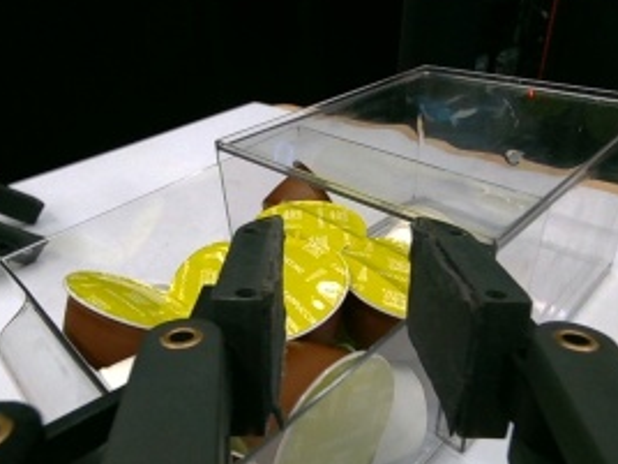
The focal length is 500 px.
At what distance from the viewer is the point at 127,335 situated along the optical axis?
0.179m

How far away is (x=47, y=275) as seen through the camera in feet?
0.686

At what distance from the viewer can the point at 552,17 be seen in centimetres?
174.4

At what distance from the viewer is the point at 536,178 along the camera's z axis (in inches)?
13.29

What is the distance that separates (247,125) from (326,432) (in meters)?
0.521

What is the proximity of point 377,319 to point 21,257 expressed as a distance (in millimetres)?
143

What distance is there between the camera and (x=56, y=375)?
0.146 meters

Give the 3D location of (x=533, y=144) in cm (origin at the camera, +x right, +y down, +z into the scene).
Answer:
(14.6, -5.7, 32.7)

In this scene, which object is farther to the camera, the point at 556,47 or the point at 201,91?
the point at 556,47

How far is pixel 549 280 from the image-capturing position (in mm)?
227

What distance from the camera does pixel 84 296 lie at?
18.3cm

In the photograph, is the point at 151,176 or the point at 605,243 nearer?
the point at 605,243

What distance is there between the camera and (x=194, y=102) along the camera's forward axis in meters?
1.274

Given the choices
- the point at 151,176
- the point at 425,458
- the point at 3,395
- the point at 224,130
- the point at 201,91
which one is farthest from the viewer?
the point at 201,91

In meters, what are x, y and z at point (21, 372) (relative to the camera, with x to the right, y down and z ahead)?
(-0.090, 0.044, 0.154)

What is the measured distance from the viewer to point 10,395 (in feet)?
0.871

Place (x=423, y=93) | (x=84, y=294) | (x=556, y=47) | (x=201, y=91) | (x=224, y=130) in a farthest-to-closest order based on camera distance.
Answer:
(x=556, y=47), (x=201, y=91), (x=224, y=130), (x=423, y=93), (x=84, y=294)

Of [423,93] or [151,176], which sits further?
[151,176]

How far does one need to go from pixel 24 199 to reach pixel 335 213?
0.296 meters

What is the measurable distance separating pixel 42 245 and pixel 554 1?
1.960 meters

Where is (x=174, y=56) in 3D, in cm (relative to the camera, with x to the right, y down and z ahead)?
(-31.9, -41.4, 118.8)

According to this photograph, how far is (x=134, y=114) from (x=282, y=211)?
40.41 inches

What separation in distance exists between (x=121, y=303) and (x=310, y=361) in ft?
0.276
